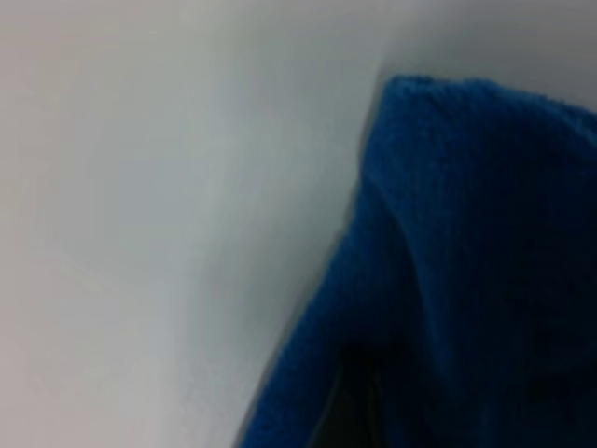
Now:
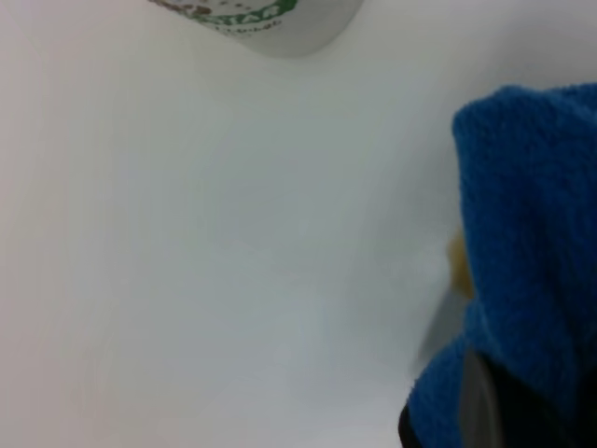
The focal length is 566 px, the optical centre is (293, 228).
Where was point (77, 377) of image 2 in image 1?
out of view
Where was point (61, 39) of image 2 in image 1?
out of view
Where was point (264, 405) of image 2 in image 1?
out of view
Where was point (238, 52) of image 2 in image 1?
out of view
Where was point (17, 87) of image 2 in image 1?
out of view
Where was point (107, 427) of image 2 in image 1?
out of view
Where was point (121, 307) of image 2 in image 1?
out of view
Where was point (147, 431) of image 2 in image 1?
out of view
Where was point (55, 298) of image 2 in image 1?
out of view
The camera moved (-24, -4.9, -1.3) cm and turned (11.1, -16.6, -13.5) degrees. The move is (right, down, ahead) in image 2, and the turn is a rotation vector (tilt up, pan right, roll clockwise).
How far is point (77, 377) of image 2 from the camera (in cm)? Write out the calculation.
Match in image 1: out of view, so can't triangulate
Estimated depth ≈ 24.1 cm
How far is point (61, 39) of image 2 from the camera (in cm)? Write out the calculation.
Match in image 1: out of view, so can't triangulate
Estimated depth ≈ 24.1 cm
